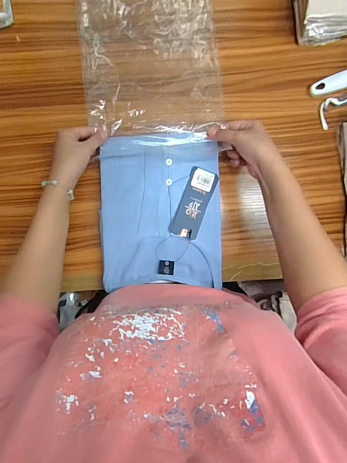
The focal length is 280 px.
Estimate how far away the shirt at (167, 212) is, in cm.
48.2
